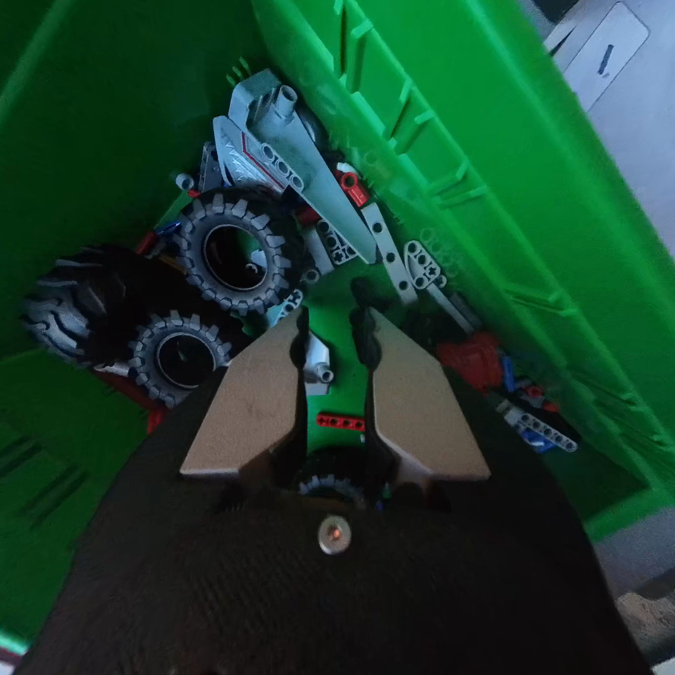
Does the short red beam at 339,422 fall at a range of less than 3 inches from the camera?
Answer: no
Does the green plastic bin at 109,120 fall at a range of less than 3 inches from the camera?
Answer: no
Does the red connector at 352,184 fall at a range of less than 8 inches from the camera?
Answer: yes
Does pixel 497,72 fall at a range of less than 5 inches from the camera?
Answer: yes
